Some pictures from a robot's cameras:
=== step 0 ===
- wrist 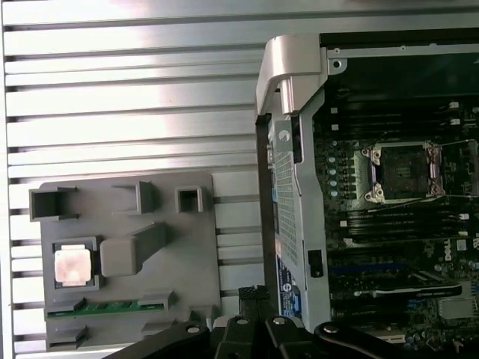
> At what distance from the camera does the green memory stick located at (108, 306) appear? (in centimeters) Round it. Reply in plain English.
35 cm or so.
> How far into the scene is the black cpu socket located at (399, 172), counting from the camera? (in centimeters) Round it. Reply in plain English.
Roughly 36 cm from the viewpoint.
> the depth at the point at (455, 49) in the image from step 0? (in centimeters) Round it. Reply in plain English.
22 cm from the camera.
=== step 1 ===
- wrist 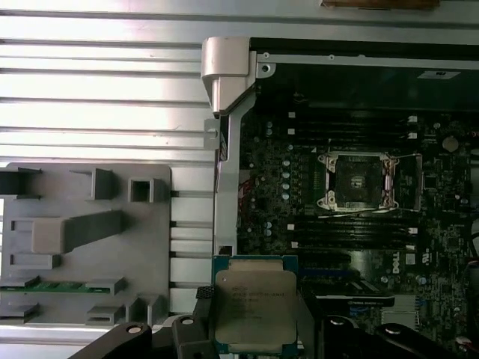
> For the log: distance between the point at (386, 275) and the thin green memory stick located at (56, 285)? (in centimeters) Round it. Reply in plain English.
41 cm
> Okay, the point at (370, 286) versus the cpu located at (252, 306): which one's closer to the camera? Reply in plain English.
The cpu located at (252, 306) is closer.
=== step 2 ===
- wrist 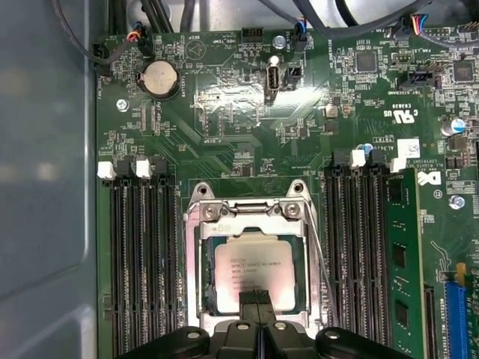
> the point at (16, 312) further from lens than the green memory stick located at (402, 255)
No.
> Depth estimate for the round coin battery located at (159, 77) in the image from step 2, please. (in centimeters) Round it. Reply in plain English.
Looks like 17 cm.
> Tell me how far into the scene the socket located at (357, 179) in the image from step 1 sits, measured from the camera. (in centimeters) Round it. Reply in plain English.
Approximately 37 cm.
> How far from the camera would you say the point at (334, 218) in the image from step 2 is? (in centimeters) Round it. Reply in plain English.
I'd estimate 17 cm.
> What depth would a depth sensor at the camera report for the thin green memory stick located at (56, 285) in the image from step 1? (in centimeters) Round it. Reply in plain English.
37 cm from the camera.
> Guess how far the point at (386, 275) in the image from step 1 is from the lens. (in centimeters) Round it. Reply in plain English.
Its depth is about 37 cm.
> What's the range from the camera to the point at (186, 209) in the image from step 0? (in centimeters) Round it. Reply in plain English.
It's about 36 cm away.
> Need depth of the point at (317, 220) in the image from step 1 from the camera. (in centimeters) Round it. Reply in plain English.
Estimated at 37 cm.
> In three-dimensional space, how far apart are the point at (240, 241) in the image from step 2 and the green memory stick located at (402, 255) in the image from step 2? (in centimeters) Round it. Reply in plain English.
roughly 8 cm
